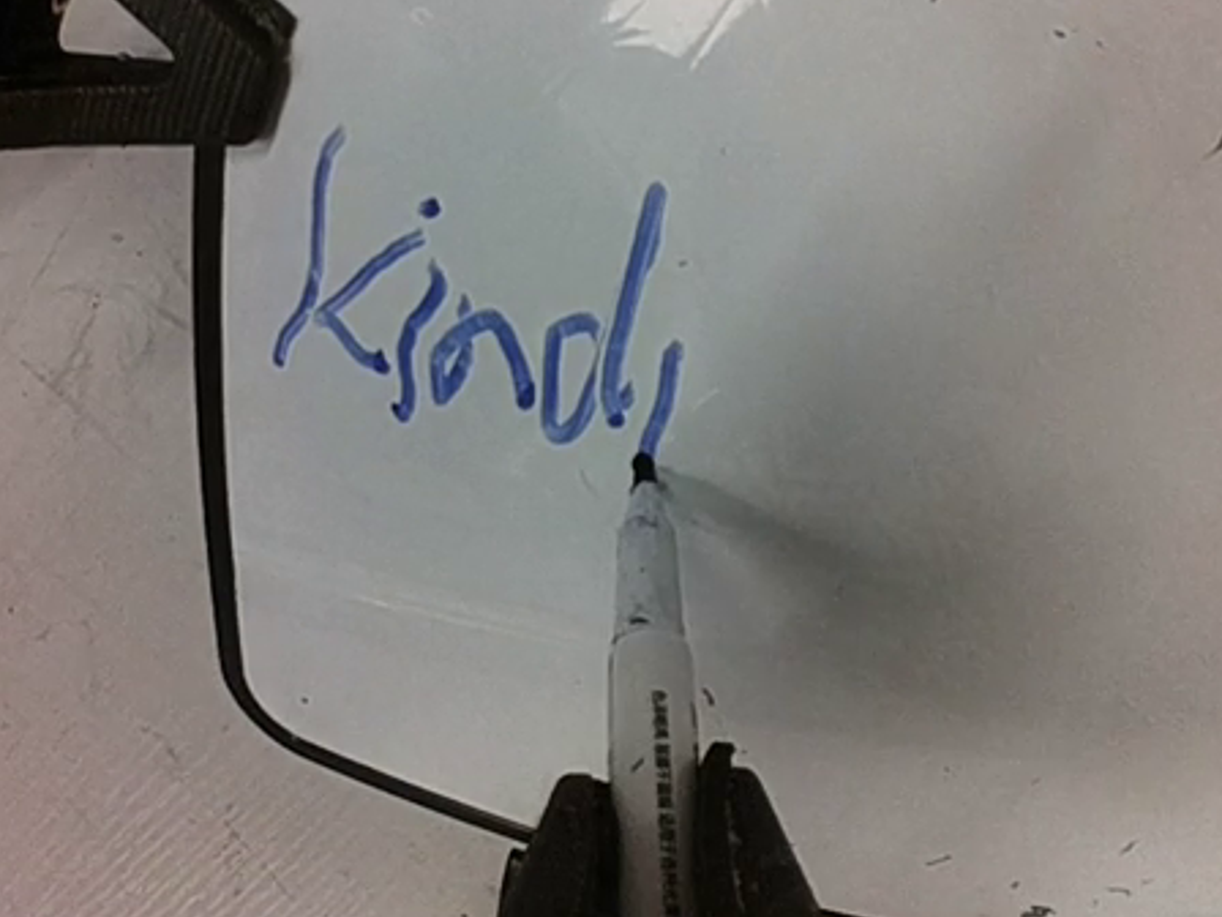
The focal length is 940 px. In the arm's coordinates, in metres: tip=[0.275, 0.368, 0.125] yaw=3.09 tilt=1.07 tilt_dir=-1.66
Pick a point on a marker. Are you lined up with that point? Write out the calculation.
Marker: at (650, 667)
Going straight down, the gripper lands at: (671, 816)
Error right in the picture ≈ -0.003 m
Error up in the picture ≈ 0.016 m
Picture right, in the arm's axes = (cos(yaw), sin(yaw)) = (cos(3.09), sin(3.09)) = (-0.999, 0.052)
Picture up, in the arm's axes = (-sin(yaw), cos(yaw)) = (-0.052, -0.999)
Move = error right * picture right + error up * picture up = -0.003 * (-0.999, 0.052) + 0.016 * (-0.052, -0.999) = (0.002, -0.016) m
New position = tip + move = (0.275, 0.368) + (0.002, -0.016) = (0.277, 0.352) m
Distance to move = sqrt(0.002^2 + (-0.016)^2) = 0.016 m
Lined up (within 0.02 m)? 0.016 < 0.02, so yes
